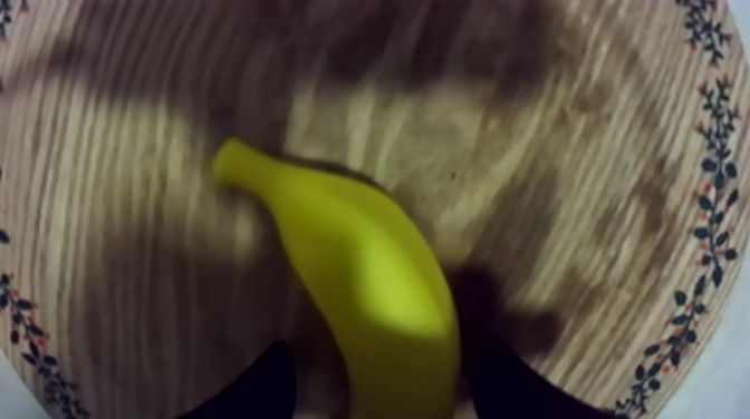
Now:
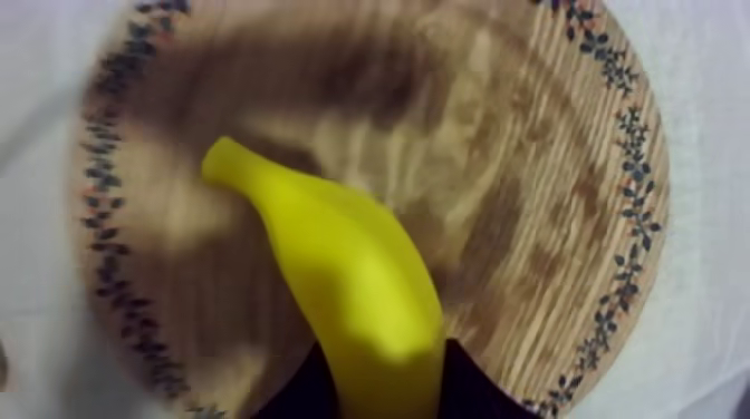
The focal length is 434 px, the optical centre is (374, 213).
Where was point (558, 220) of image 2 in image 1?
[606, 235]
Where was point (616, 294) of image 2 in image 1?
[668, 344]
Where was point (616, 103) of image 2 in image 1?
[701, 71]
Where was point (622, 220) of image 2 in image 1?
[692, 241]
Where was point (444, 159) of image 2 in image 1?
[442, 129]
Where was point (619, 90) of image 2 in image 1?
[707, 54]
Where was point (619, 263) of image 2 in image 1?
[680, 302]
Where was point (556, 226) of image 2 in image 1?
[602, 245]
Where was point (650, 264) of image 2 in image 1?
[716, 305]
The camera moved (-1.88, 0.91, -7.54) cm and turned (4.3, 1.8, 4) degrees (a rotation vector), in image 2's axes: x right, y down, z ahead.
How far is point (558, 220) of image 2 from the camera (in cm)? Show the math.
Match in image 1: (606, 235)
Lens distortion: too large to triangulate
Estimated depth ≈ 21.3 cm
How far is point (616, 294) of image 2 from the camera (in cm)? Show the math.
Match in image 1: (668, 344)
Lens distortion: too large to triangulate
Estimated depth ≈ 21.6 cm
